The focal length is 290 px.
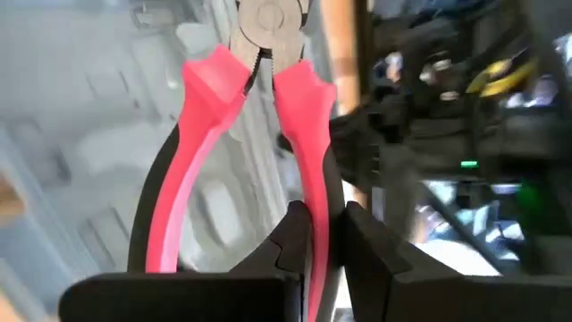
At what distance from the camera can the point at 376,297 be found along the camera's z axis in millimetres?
61

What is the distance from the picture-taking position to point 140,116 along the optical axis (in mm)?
151

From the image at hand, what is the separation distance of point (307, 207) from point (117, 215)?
4.20 inches

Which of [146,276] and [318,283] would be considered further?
[318,283]

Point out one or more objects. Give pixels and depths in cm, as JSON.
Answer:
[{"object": "pliers", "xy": [317, 201], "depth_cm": 8.8}]

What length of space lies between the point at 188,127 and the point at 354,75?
31.2 cm

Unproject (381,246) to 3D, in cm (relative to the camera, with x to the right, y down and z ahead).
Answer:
(2.2, 1.9, 6.7)

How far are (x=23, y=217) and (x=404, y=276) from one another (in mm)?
146

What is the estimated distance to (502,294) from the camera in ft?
0.113

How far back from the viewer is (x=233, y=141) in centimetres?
20.4

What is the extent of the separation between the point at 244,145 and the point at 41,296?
13.5cm

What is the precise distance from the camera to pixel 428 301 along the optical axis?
42 mm

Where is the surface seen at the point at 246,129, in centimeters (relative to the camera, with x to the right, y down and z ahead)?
(-3.1, -2.5, 21.3)

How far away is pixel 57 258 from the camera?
0.419ft

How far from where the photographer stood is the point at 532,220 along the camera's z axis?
0.163 m

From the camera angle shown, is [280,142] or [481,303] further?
[280,142]

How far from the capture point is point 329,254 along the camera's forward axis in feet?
0.293

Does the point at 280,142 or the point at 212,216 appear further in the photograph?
the point at 280,142
